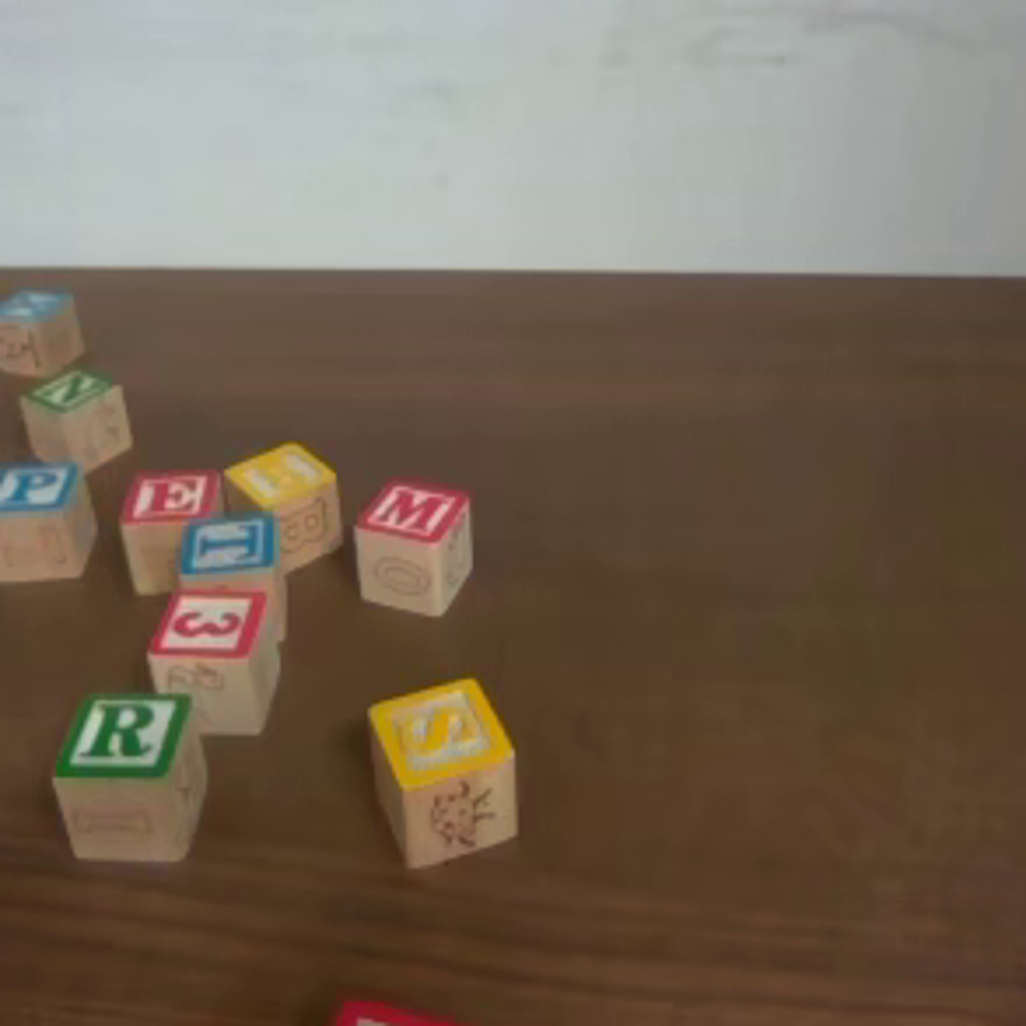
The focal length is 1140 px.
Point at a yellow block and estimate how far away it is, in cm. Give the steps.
Position in the image: (442, 737)
Endpoints: (387, 749), (494, 717)
Span in the image = sqrt((494 - 387)^2 + (749 - 717)^2) = 112 px
Actual span: about 2.9 cm
Depth = focal length * actual span / span in the image = 1140 * 2.9 / 112 = 29.5 cm
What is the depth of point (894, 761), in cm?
31.7
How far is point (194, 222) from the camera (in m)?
0.646
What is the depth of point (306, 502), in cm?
39.6
